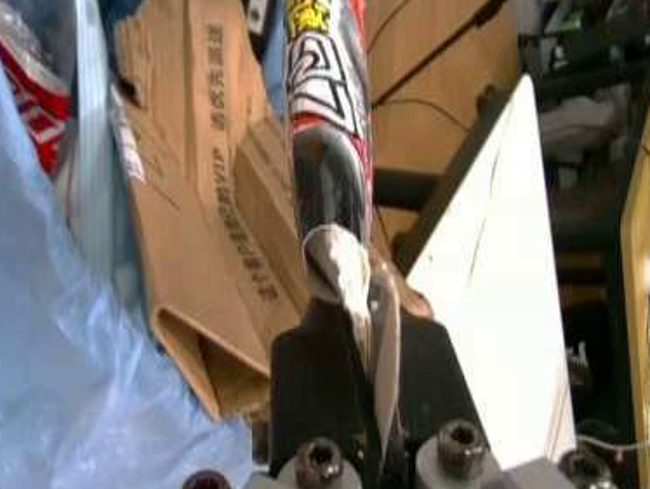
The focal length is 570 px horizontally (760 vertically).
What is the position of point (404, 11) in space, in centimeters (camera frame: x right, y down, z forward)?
(26.0, -58.1, 195.4)

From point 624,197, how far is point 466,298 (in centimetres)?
116.8

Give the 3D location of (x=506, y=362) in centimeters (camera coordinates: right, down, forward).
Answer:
(22.5, 11.1, 70.9)

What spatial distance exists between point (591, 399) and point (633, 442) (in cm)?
43.7

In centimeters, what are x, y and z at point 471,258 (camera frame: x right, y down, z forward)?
(16.0, 1.2, 62.8)

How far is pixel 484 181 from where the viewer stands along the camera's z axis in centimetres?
66.2

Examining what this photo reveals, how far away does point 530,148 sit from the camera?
793mm

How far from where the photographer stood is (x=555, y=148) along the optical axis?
2291 millimetres

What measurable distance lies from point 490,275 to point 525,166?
6.62 inches

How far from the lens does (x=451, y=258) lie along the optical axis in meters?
0.582

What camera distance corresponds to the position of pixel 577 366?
2307mm

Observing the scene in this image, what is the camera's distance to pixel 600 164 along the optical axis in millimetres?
2226

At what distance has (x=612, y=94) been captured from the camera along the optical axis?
2247 mm

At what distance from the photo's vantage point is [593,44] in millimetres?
2392

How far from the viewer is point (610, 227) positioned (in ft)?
5.009

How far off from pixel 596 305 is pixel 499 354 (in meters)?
1.837
